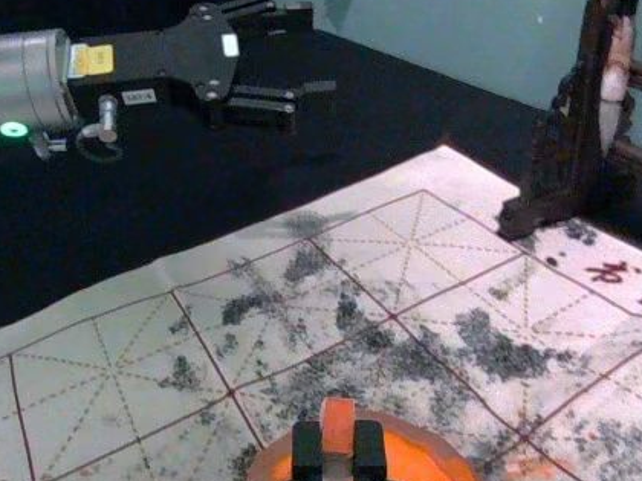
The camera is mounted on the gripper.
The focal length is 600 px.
- Determine whether the orange-ended block near (x=338, y=426) is positioned at a distance of less than 10in from the camera.
A) Yes B) No
- A) Yes
- Camera distance of point (x=494, y=147)?
A) 9.6in B) 19.0in C) 37.7in D) 4.8in
- B) 19.0in
- Which is at less depth: point (x=126, y=60) or point (x=340, y=214)?
A) point (x=340, y=214) B) point (x=126, y=60)
- B) point (x=126, y=60)
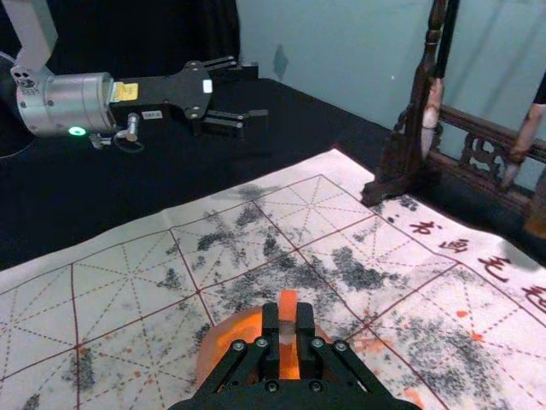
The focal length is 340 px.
- Determine whether the small block near (x=288, y=307) is positioned at a distance of less than 5in from the camera.
A) Yes B) No
- B) No
- Camera distance of point (x=206, y=345)?
A) 3.6in B) 9.2in C) 5.7in
- B) 9.2in
- Which is at less depth: point (x=231, y=166) or point (x=185, y=371)?
A) point (x=231, y=166) B) point (x=185, y=371)
- B) point (x=185, y=371)
